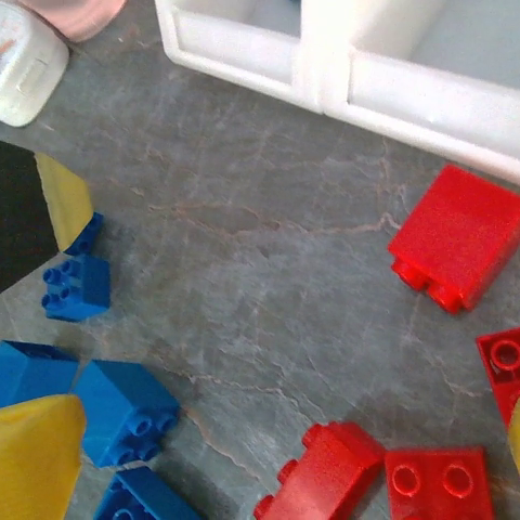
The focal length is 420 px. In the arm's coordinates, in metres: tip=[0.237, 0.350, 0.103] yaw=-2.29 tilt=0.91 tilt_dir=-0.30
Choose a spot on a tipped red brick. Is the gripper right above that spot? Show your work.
Tipped red brick: at (460, 249)
Going straight down, the gripper lands at: (398, 414)
Offset right in the image ≈ 0.033 m
Offset up in the image ≈ 0.052 m
Image right, in the arm's axes = (cos(yaw), sin(yaw)) = (cos(-2.29), sin(-2.29)) = (-0.659, -0.752)
Image up, in the arm's axes = (-sin(yaw), cos(yaw)) = (0.752, -0.659)
Move = offset right × image right + offset up × image up = 0.033 × (-0.659, -0.752) + 0.052 × (0.752, -0.659) = (0.017, -0.059) m
New position = tip + move = (0.237, 0.350) + (0.017, -0.059) = (0.254, 0.291) m
Distance to move = √(0.017² + (-0.059)²) = 0.061 m
Lined up (within 0.02 m)? 0.061 ≥ 0.02, so no
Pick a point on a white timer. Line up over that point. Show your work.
White timer: at (0, 60)
Going straight down, the gripper lands at: (398, 414)
Offset right in the image ≈ -0.291 m
Offset up in the image ≈ 0.268 m
Image right, in the arm's axes = (cos(yaw), sin(yaw)) = (cos(-2.29), sin(-2.29)) = (-0.659, -0.752)
Image up, in the arm's axes = (-sin(yaw), cos(yaw)) = (0.752, -0.659)
Move = offset right × image right + offset up × image up = -0.291 × (-0.659, -0.752) + 0.268 × (0.752, -0.659) = (0.393, 0.042) m
New position = tip + move = (0.237, 0.350) + (0.393, 0.042) = (0.630, 0.392) m
Distance to move = √(0.393² + 0.042²) = 0.395 m
Lined up to begin with (within 0.02 m)? 0.395 ≥ 0.02, so no
